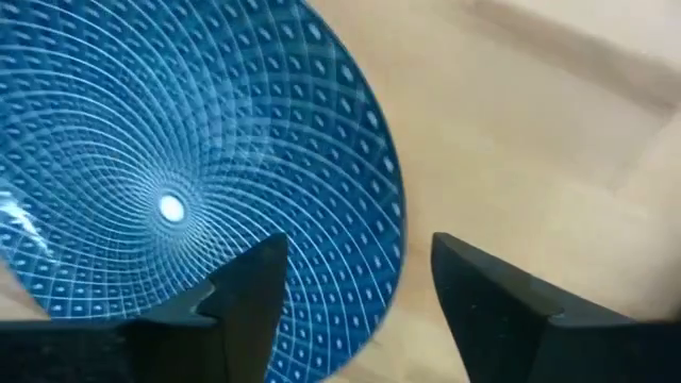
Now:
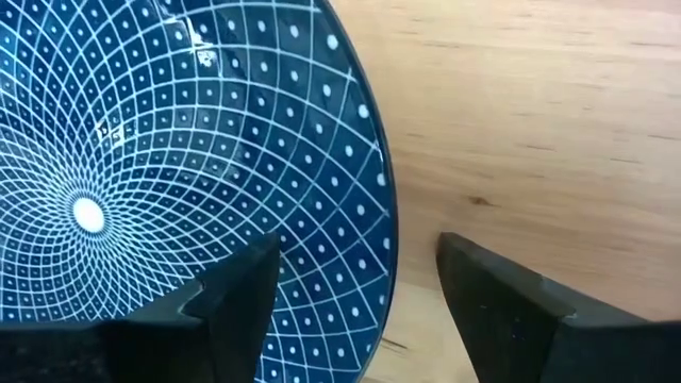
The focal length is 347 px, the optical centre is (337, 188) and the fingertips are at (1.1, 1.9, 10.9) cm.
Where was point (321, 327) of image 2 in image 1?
[328, 321]
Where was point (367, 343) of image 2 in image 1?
[360, 340]
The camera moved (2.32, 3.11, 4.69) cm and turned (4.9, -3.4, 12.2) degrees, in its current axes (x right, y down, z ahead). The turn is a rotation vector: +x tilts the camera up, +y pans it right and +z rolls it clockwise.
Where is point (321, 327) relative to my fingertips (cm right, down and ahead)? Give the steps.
In image 1: (328, 321)
Lens distortion: small
With the camera's turn undone = (328, 321) rotated by (-4.9, 3.4, -12.2) degrees = (381, 353)
Shift in x = 381 - 321 = 60 px
Pixels from centre = 381 - 337 = 44 px
Depth = (focal length * move right - pixels from centre * move ahead) / shift = (347 * 2.32 - 44 * 4.69) / 60 = (805.04 - 206.36) / 60 = 598.68 / 60 = 10.0 cm
Right of the camera = (x - centre x) * depth / focal length = (321 - 337) * 10.0 / 347 = -0.5 cm
Down from the camera = (y - centre y) * depth / focal length = (327 - 188) * 10.0 / 347 = 4.0 cm
Offset = (right, down, depth) - fingertips = (-0.5, 4.0, 10.0) - (1.1, 1.9, 10.9) = (-1.6, 2.1, -0.9) cm
If I closed now, would that point be between the fingertips? maybe
